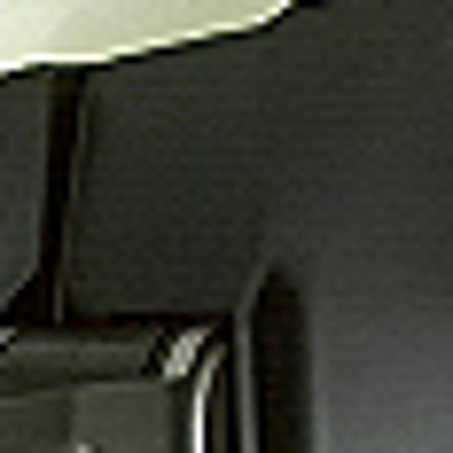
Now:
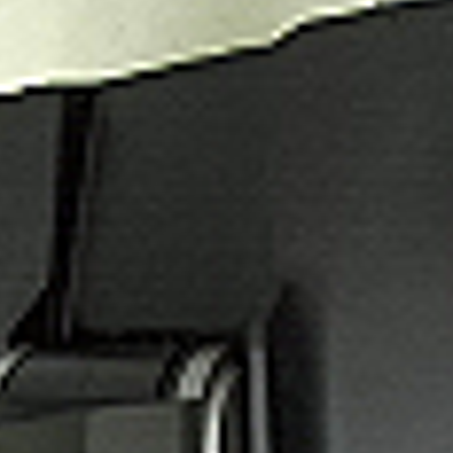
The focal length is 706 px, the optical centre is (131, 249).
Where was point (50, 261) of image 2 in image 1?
[42, 244]
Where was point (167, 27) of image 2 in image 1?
[160, 5]
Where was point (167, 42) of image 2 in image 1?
[160, 22]
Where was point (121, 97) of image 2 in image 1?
[112, 79]
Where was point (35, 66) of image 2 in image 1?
[26, 47]
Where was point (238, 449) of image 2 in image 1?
[223, 427]
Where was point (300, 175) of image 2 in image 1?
[289, 158]
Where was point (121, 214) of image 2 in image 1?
[112, 197]
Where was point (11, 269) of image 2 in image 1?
[3, 252]
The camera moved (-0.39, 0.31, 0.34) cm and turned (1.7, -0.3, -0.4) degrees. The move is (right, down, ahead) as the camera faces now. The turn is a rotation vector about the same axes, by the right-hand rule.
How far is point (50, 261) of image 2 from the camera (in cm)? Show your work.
Match in image 1: (42, 244)
Lens distortion: small
Without the rotation = (42, 244) rotated by (-1.7, 0.3, 0.4) degrees = (46, 264)
Shift in x = 46 - 50 = -4 px, too small to triangulate
Depth ≈ 59.3 cm
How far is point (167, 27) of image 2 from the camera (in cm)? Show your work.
Match in image 1: (160, 5)
Lens distortion: small
Without the rotation = (160, 5) rotated by (-1.7, 0.3, 0.4) degrees = (165, 28)
Shift in x = 165 - 167 = -2 px, too small to triangulate
Depth ≈ 87.6 cm
